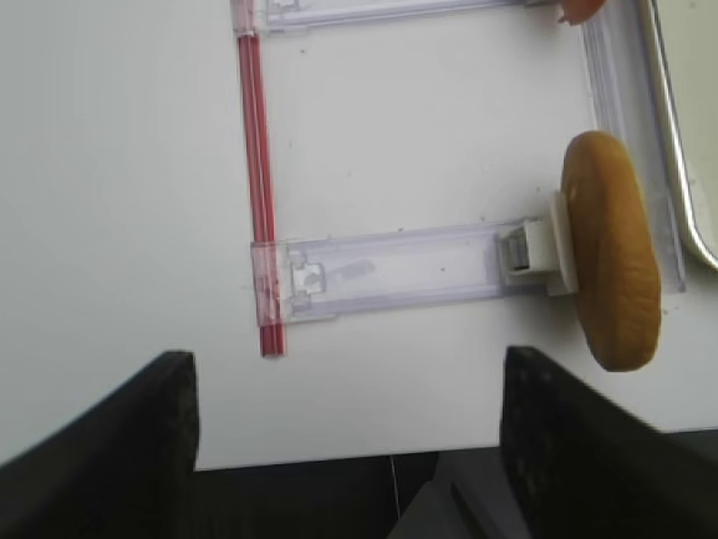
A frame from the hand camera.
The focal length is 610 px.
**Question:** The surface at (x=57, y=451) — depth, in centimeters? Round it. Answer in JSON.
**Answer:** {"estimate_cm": 8}

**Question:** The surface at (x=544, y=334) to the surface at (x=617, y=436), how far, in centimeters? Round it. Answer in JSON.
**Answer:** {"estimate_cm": 20}

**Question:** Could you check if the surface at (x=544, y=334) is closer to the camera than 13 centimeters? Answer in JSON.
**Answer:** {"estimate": false}

